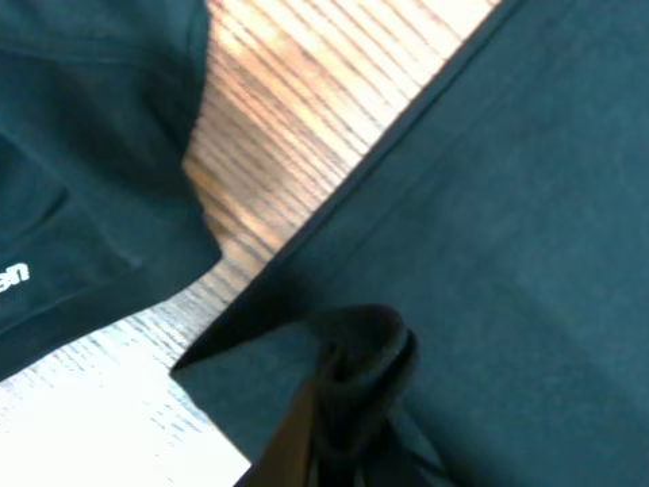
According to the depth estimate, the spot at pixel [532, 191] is 178 millimetres from the camera.
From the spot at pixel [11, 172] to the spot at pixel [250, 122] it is 81 millimetres.
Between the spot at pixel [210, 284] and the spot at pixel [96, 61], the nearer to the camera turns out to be the spot at pixel [96, 61].
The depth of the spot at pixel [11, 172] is 145 millimetres.
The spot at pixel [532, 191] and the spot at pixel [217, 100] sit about 131 millimetres from each other.
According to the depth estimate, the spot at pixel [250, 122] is 170 millimetres from the camera.
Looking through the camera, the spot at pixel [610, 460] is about 190 millimetres away.
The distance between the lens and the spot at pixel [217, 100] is 168 millimetres.
